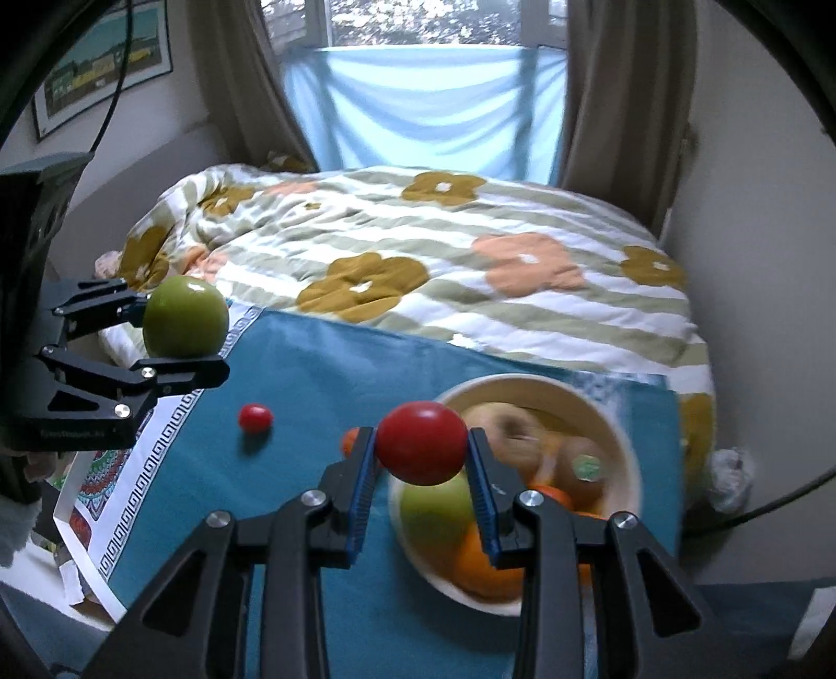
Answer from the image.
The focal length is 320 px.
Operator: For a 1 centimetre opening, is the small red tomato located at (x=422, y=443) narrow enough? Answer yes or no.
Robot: No.
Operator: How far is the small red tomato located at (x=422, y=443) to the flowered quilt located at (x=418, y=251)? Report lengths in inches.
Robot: 28.3 inches.
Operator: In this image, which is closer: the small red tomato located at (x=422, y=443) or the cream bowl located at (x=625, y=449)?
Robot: The small red tomato.
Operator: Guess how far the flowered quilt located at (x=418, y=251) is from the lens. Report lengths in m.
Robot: 0.761 metres.
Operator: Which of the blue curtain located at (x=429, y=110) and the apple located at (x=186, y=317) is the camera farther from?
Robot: The blue curtain.
